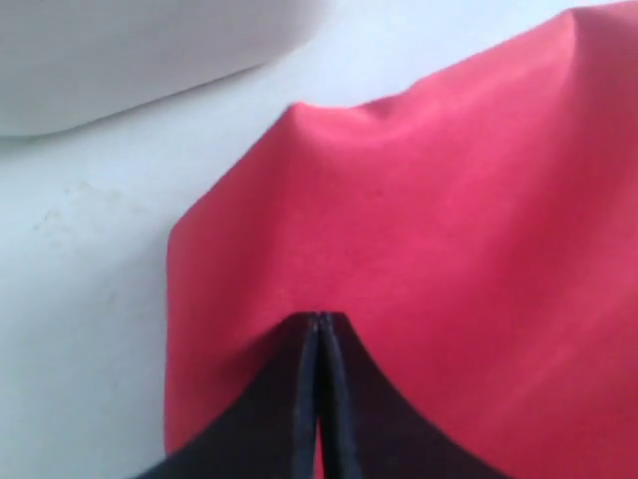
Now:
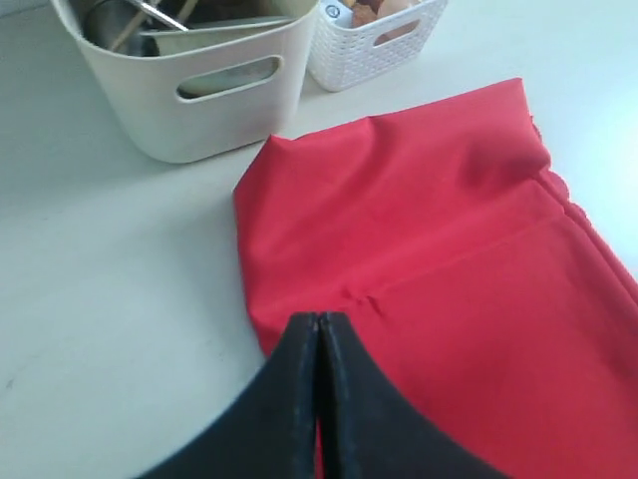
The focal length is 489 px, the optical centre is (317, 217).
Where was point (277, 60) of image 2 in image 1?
out of view
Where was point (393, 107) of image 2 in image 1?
out of view
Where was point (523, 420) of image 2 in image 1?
out of view
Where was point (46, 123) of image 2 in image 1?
out of view
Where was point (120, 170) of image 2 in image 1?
out of view
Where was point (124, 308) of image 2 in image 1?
out of view
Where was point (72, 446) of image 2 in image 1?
out of view
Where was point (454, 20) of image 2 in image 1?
out of view
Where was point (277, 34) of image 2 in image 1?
out of view
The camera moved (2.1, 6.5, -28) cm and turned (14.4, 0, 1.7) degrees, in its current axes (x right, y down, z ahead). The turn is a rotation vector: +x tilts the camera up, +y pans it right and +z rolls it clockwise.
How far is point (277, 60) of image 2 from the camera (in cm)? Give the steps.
Match in image 1: out of view, so can't triangulate
Estimated depth ≈ 36.4 cm
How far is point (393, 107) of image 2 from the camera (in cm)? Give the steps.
Match in image 1: out of view, so can't triangulate
Estimated depth ≈ 50.1 cm
